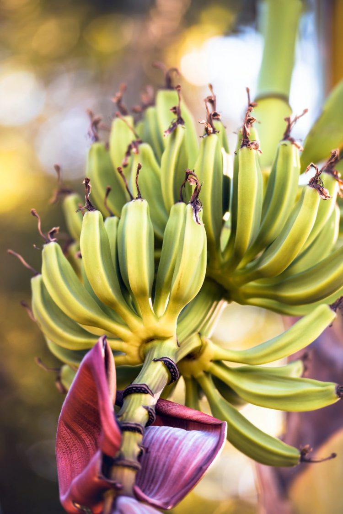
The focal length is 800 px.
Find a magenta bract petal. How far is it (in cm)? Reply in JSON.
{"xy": [176, 453], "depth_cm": 57.7}
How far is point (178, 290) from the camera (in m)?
0.655
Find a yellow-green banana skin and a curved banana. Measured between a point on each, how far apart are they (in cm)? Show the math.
Yellow-green banana skin: at (285, 339), depth ≈ 70.1 cm
Curved banana: at (244, 206), depth ≈ 70.7 cm
Difference across the image ≈ 12.2 cm
Depth difference = 70.7 - 70.1 = 0.6 cm
Distance = √(difference across the image² + depth difference²) = √(12.2² + 0.6²) = 12.2 cm
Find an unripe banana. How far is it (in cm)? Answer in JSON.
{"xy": [137, 253], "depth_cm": 66.6}
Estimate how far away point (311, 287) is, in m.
0.714
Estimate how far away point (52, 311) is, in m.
0.746
